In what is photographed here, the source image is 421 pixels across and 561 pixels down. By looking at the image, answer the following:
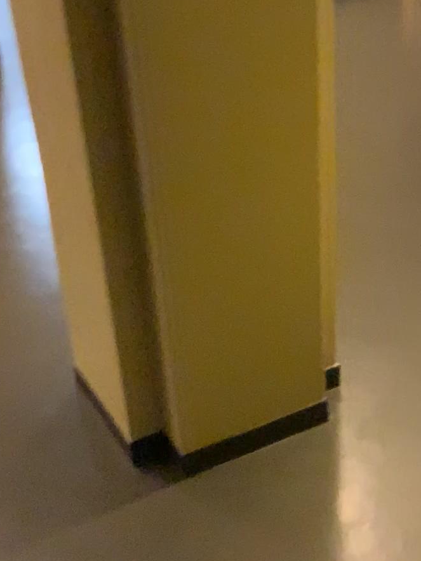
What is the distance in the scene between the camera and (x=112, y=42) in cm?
267

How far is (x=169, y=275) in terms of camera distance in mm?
2975

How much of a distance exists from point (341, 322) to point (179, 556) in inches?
50.5

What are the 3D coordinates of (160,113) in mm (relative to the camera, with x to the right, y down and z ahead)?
(-133, -445, 2712)

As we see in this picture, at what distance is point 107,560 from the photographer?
3.06m

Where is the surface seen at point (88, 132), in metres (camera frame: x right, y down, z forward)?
(-0.34, -0.41, 2.83)

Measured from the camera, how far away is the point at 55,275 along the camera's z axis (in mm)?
3696

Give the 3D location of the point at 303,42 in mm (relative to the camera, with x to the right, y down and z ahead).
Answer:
(257, -661, 2801)

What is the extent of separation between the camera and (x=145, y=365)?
3222mm

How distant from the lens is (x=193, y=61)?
2675 mm

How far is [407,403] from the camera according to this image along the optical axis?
11.6 feet

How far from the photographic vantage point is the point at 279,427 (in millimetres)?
3468

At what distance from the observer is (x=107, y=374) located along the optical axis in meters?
3.31
